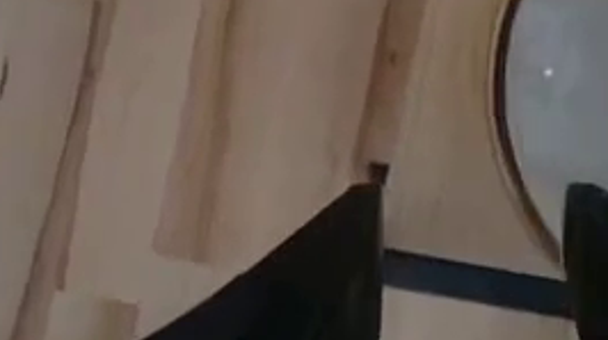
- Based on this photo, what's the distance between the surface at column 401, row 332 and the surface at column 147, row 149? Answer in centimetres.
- 16.9 cm
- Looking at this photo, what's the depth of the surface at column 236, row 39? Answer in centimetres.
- 39.3 cm
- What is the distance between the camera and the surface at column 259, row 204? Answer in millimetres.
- 409 mm
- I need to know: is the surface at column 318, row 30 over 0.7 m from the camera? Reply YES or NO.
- NO
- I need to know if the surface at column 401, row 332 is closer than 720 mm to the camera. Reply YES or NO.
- YES
